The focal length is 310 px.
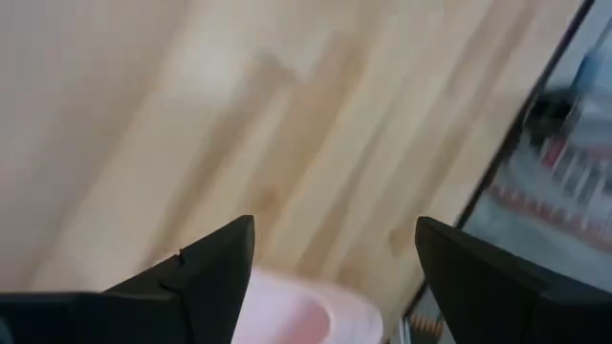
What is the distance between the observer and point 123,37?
187 mm

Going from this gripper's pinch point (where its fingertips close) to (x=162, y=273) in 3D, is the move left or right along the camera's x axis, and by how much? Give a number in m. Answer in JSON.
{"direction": "left", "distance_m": 0.041}

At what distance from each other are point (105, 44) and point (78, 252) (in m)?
0.137

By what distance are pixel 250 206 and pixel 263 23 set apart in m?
0.142

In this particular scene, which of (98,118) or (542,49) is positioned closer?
(98,118)

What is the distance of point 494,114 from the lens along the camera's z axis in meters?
0.381

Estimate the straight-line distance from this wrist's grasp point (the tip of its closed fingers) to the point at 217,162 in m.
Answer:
0.151

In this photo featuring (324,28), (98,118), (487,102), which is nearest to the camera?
(98,118)

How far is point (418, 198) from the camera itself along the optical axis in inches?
14.00

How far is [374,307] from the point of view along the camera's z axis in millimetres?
371

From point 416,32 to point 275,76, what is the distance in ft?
0.492

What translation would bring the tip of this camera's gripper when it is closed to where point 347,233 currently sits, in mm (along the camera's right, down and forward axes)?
(29, 41, 208)

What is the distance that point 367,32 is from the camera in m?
0.267

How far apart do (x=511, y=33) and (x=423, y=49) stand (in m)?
0.141

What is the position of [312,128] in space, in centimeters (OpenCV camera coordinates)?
(0.3, -4.0, 26.6)

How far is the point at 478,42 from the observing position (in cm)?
33.5

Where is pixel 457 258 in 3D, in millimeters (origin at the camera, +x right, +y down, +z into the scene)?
(39, 22, 81)

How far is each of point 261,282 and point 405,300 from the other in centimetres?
22.1

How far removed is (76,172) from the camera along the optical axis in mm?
194

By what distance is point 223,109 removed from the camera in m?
0.226

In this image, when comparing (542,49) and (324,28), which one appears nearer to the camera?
(324,28)

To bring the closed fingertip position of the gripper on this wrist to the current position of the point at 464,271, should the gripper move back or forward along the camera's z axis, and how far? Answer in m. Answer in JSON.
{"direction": "back", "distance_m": 0.031}

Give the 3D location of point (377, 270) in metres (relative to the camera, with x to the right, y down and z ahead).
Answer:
(0.078, 0.110, 0.355)

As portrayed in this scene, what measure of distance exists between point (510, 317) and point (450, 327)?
26 mm

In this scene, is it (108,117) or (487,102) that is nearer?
(108,117)

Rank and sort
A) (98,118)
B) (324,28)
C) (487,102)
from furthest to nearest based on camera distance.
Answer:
(487,102)
(324,28)
(98,118)

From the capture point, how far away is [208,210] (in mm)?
241
